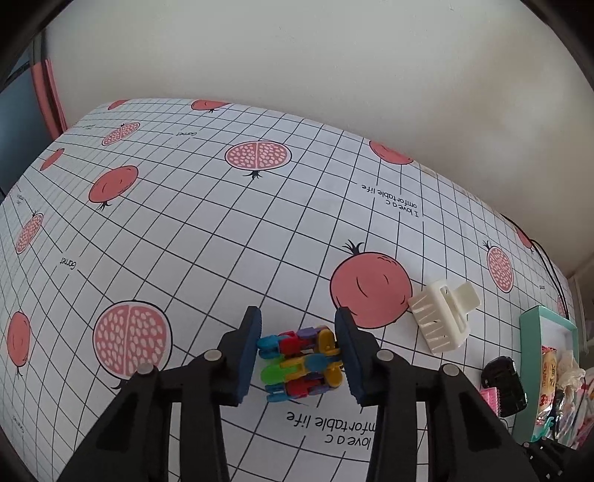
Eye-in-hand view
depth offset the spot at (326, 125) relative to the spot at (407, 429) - 9.5 inches
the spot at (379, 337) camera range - 5.7 inches
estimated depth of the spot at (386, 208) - 8.4 inches
